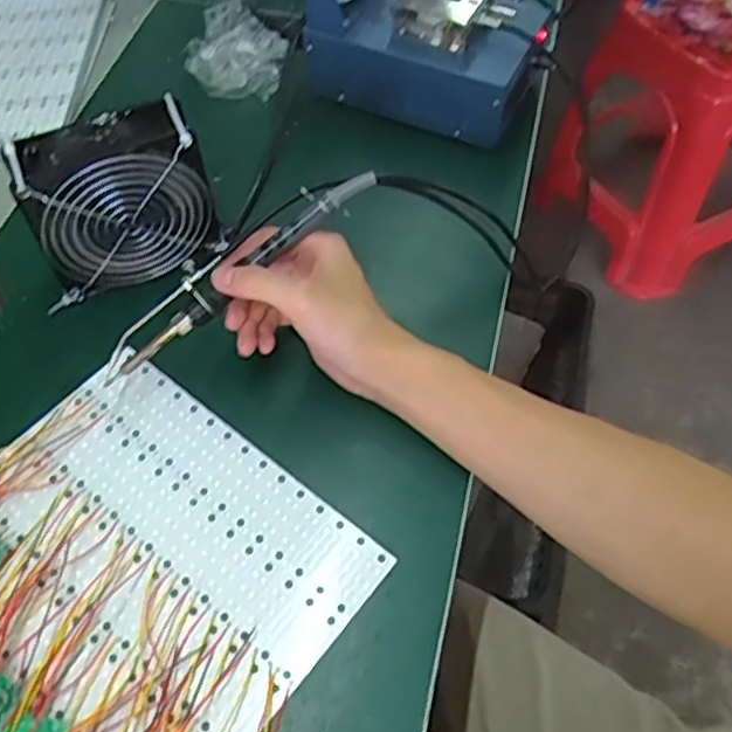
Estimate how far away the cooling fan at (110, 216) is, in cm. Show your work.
Endpoints: (25, 221), (204, 164)
Physical size ≈ 12.7 cm
Size in the image = sqrt((204 - 25)^2 + (221 - 164)^2) = 188 px
Focal length ≈ 750 px
Depth = focal length * physical size / size in the image = 750 * 12.7 / 188 = 50.7 cm
